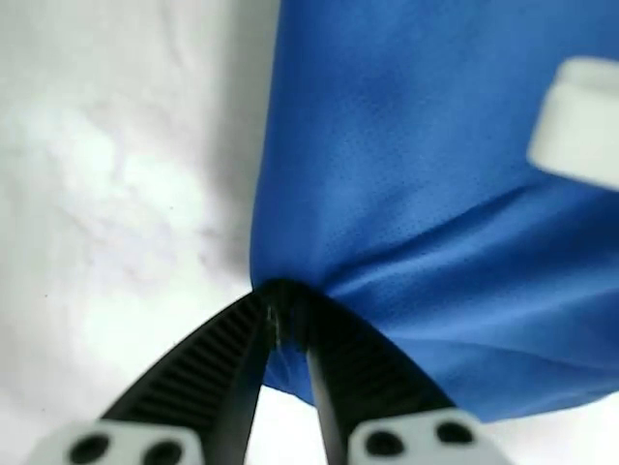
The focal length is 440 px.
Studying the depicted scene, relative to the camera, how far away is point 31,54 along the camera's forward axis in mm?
116

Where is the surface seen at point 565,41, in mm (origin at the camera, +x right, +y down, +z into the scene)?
(60, -45, 102)

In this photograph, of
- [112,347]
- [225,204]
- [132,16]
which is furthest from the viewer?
[112,347]

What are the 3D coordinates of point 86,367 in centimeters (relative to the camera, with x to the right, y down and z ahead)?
(-10.2, 6.1, 20.0)

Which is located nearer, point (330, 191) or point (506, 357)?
point (330, 191)

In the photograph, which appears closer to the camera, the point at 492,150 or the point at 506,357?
the point at 492,150

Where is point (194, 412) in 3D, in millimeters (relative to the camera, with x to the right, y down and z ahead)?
(-22, 34, 83)

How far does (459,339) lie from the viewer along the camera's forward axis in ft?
0.493

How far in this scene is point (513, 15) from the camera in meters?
0.099

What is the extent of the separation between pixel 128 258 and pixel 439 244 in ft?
0.355

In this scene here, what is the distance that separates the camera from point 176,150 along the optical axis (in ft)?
0.431

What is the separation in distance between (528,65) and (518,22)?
0.035 ft

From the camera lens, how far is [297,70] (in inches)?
4.20

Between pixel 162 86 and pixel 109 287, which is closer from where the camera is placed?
pixel 162 86

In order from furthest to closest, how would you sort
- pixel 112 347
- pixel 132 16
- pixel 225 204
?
pixel 112 347, pixel 225 204, pixel 132 16

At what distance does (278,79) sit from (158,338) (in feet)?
0.413

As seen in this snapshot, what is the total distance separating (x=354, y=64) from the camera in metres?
0.104

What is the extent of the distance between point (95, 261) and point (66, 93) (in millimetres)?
63

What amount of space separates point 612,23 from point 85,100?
13.4 centimetres

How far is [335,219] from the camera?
4.96 inches

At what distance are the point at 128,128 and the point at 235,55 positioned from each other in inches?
1.55

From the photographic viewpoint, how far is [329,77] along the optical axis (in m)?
0.106

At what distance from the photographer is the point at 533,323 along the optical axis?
145 millimetres
